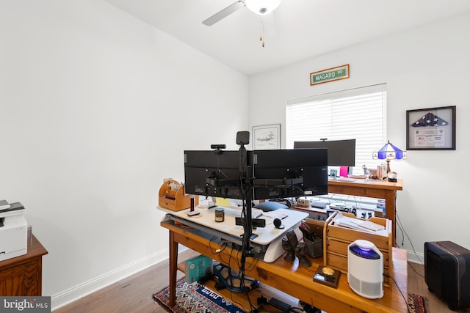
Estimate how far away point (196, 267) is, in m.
1.646
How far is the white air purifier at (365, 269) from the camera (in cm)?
80.9
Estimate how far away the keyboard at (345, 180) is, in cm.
244.4
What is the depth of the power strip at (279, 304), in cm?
148.7
